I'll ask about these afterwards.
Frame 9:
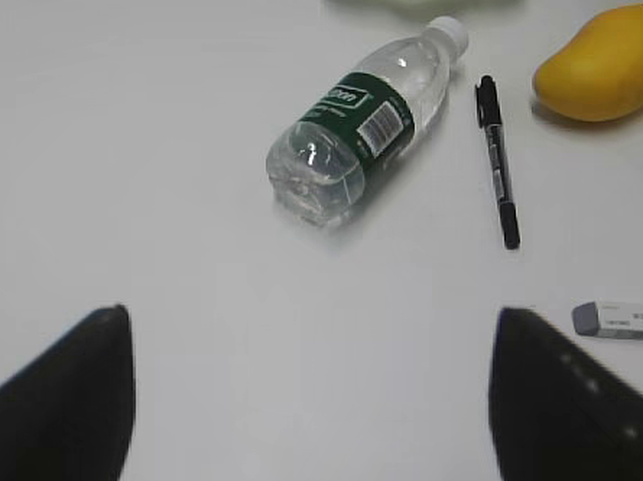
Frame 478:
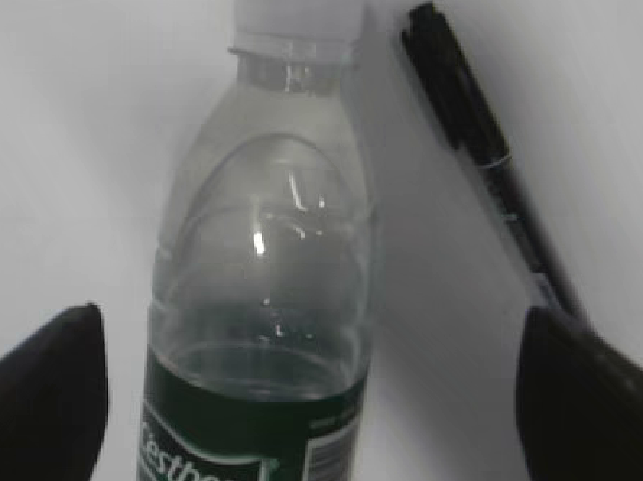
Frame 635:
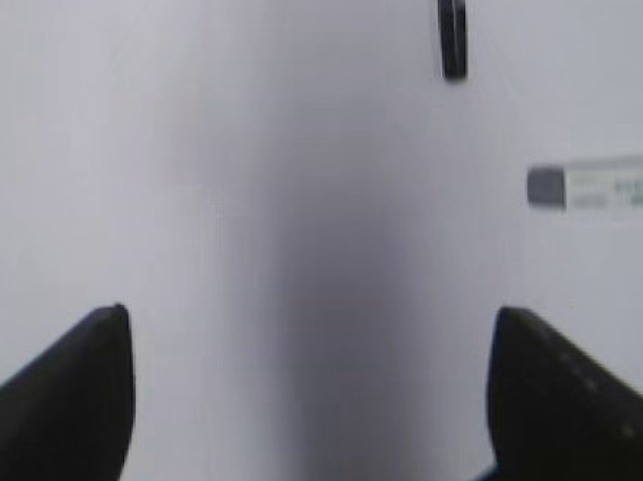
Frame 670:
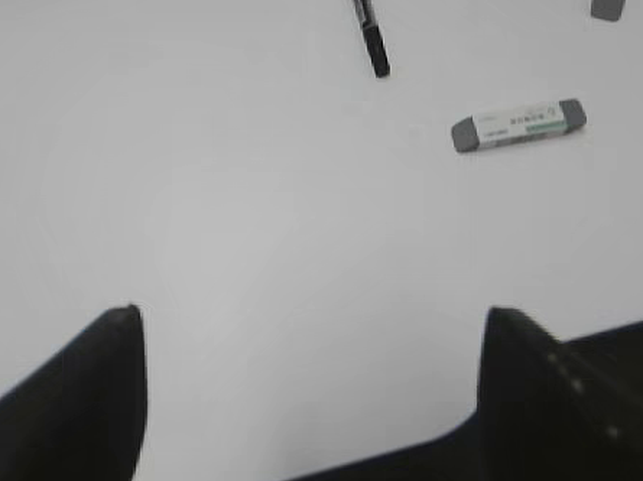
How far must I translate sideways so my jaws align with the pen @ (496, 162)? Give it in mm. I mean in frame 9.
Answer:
right 121
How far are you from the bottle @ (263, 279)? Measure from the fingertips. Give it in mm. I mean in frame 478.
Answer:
49
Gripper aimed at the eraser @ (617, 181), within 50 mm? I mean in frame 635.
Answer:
No
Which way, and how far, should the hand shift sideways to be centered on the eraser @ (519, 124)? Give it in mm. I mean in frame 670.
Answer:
right 108
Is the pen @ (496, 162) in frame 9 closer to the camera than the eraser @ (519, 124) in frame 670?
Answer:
No
